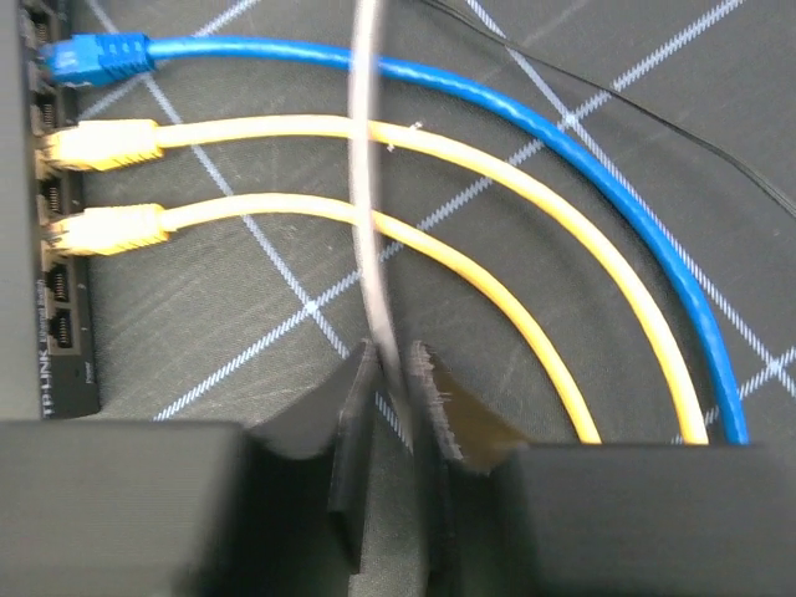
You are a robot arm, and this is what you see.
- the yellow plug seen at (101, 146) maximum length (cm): 4
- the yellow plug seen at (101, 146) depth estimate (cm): 15
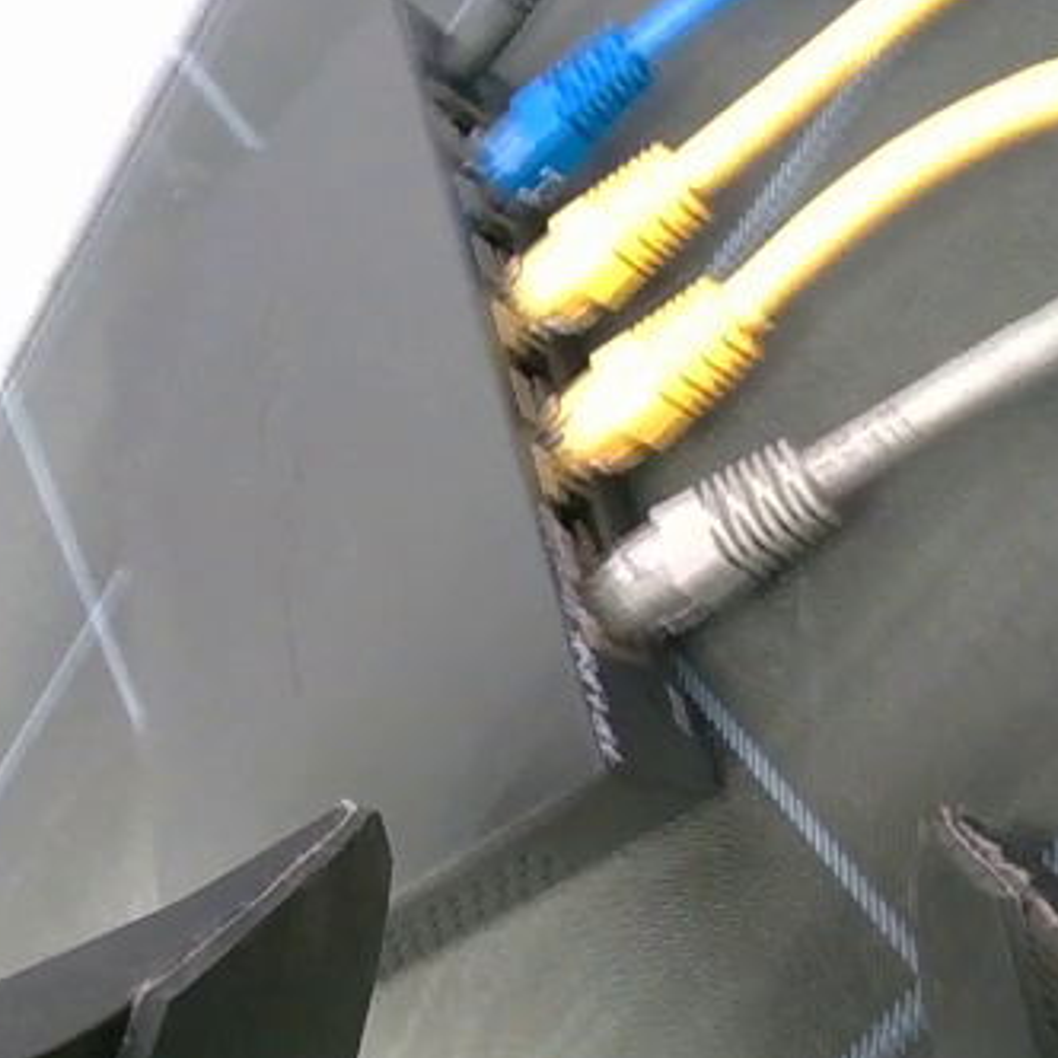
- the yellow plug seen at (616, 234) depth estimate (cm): 19
